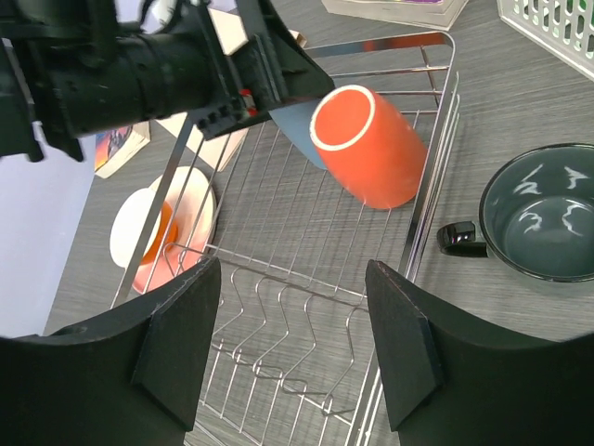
To guard the orange round mug located at (368, 144) against a sideways collision with the dark grey mug located at (535, 225), on which side of the orange round mug located at (368, 144) should a bumper go, left or right? Return JSON.
Answer: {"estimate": "right"}
Which way do you tap the orange round mug located at (368, 144), left or right in this view, to open the gap between it and the dark grey mug located at (535, 225)? Return JSON.
Answer: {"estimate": "left"}
